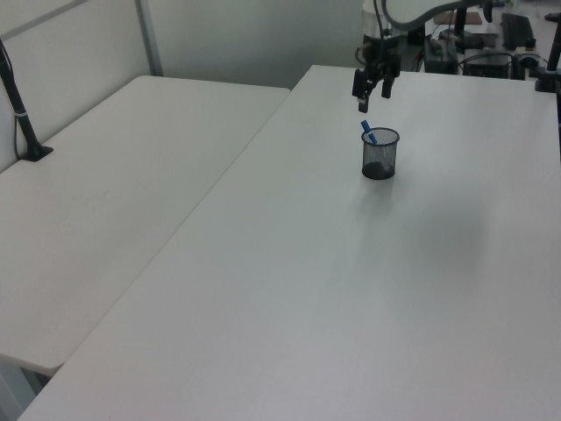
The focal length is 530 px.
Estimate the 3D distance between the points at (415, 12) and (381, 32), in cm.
15.1
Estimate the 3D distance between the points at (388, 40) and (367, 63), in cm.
6.3
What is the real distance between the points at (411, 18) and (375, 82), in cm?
22.3
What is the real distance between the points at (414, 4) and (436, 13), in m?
0.042
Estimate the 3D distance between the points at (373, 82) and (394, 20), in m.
0.205
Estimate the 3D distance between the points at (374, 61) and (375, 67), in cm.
1.6
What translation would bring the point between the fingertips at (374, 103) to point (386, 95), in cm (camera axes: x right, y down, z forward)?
3.0, -2.5, 2.0
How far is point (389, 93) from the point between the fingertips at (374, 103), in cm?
4.7
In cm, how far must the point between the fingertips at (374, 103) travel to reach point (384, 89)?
4.7
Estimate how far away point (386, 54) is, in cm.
112.9
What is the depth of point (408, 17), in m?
0.954
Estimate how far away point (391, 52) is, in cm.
113.0
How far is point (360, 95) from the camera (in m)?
1.161
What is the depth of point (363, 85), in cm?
114.7
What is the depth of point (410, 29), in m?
0.982
